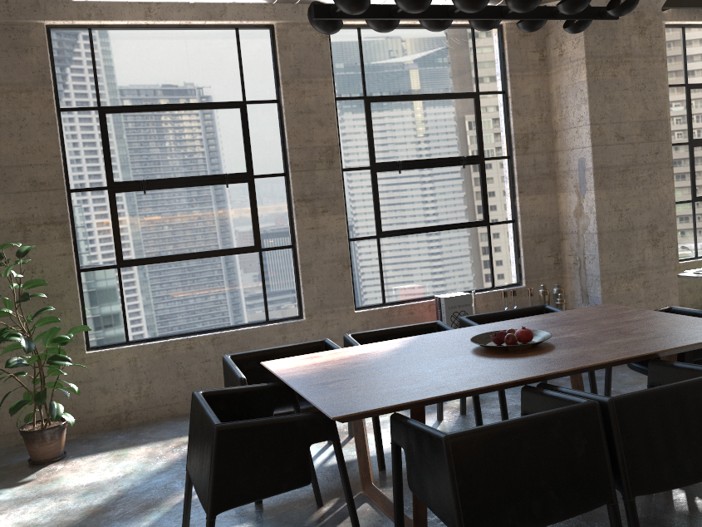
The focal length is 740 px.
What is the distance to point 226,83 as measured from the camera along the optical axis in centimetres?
617

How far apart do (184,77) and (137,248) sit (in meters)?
1.44

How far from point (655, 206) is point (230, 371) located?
15.1ft

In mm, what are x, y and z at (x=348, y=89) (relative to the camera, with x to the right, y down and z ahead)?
(-21, -1544, 6527)

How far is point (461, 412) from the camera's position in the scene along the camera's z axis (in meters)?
5.31

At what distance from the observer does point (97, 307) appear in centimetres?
592

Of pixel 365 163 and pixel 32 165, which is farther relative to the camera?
pixel 365 163

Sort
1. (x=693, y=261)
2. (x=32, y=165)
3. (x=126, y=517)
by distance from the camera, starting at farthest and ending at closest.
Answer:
(x=693, y=261) → (x=32, y=165) → (x=126, y=517)

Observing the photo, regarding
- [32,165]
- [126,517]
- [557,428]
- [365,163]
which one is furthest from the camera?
[365,163]

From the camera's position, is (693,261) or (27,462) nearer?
(27,462)

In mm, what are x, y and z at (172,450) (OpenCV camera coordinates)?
(-1240, 1302, 5181)

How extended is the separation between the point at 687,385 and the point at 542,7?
2.13m

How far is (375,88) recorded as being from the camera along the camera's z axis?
6616 millimetres

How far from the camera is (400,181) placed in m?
6.74

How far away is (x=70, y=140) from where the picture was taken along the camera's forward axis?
5789mm

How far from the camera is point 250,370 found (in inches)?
182

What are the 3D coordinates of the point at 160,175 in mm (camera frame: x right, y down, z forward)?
(-1541, -712, 6027)

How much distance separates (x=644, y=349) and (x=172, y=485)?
284 centimetres

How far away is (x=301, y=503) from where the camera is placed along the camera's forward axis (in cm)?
404

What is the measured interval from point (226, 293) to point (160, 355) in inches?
28.8

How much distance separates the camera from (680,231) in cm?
788

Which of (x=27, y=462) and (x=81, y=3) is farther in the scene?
(x=81, y=3)

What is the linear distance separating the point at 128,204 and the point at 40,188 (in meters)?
0.65
